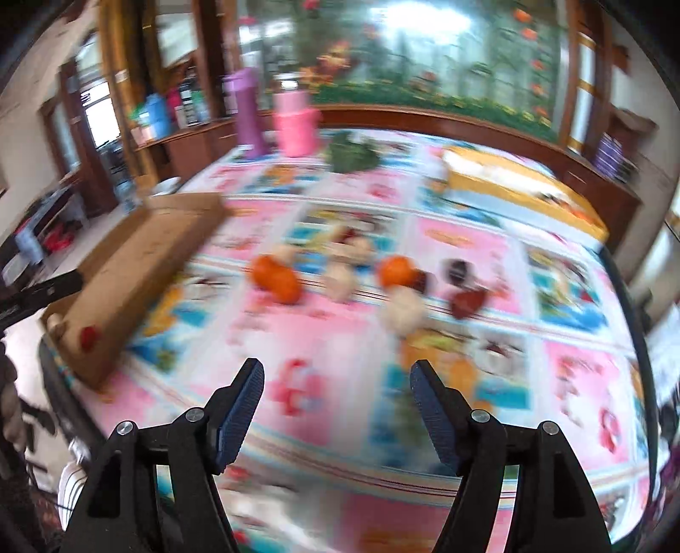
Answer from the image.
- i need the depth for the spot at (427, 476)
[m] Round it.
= 0.13
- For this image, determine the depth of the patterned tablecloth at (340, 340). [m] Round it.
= 0.20
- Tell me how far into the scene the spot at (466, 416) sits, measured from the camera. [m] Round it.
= 0.07
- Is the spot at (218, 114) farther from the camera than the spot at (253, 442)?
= Yep.
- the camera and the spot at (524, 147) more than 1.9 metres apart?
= Nope.
